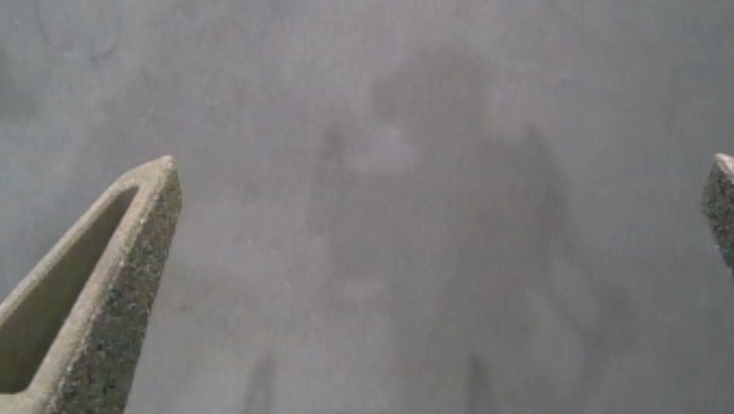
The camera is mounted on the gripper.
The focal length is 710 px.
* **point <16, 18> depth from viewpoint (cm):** 37.6
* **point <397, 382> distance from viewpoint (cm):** 33.8
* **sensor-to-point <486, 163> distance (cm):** 36.7
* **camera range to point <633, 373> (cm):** 34.4
